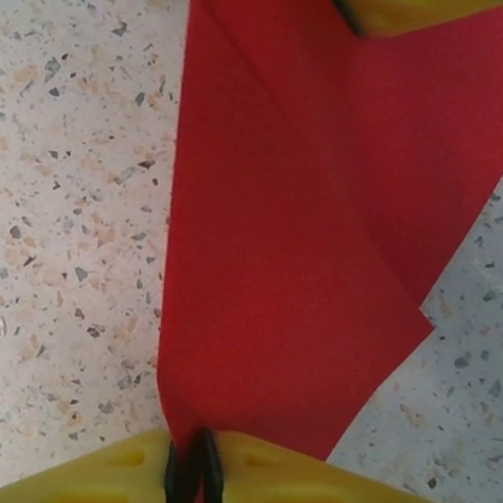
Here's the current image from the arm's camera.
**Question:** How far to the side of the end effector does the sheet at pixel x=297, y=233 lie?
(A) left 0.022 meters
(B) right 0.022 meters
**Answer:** B

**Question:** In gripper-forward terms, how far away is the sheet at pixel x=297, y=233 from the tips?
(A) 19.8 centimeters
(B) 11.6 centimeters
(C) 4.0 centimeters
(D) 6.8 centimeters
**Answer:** C

